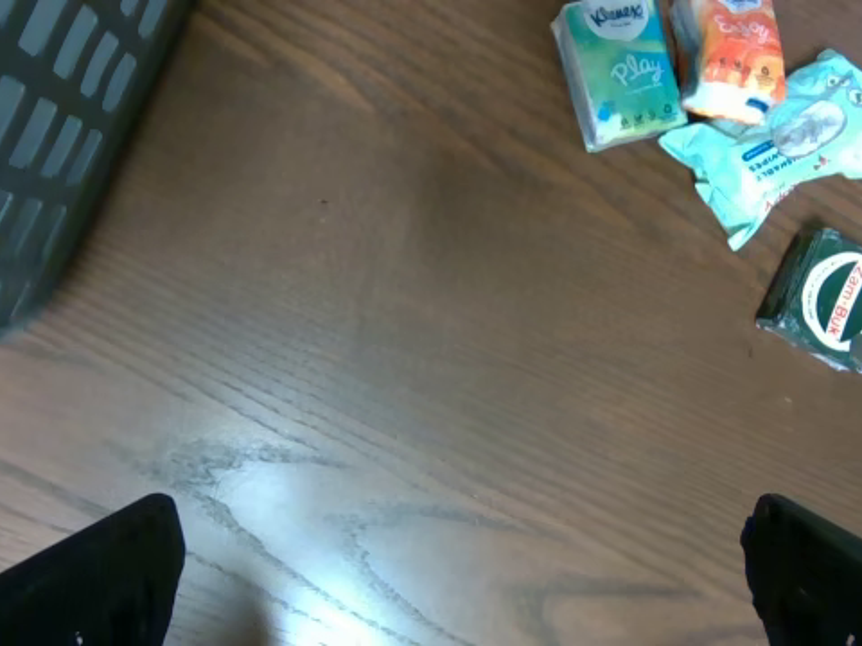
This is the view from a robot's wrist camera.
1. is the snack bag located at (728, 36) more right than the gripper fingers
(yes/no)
yes
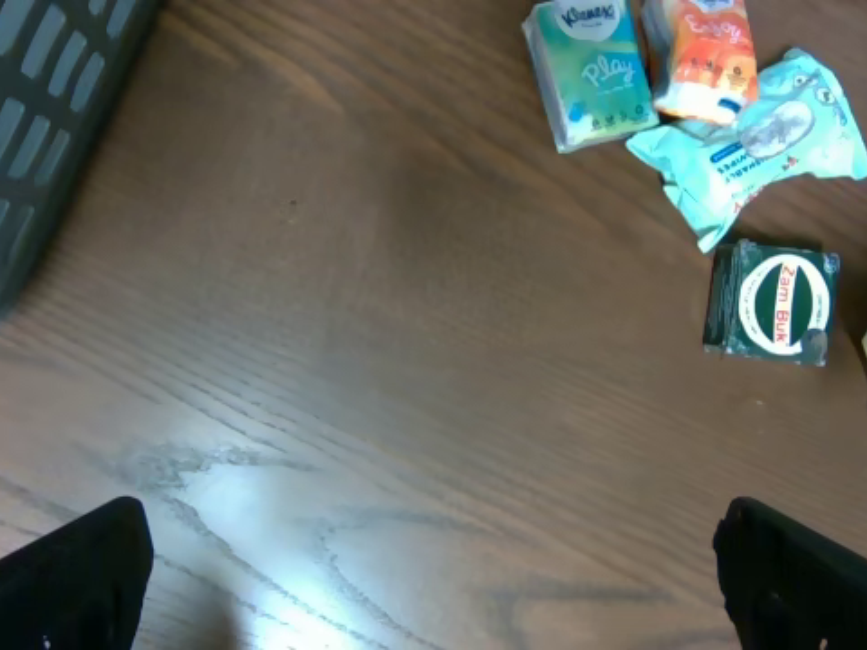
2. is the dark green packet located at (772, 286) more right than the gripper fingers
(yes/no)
yes
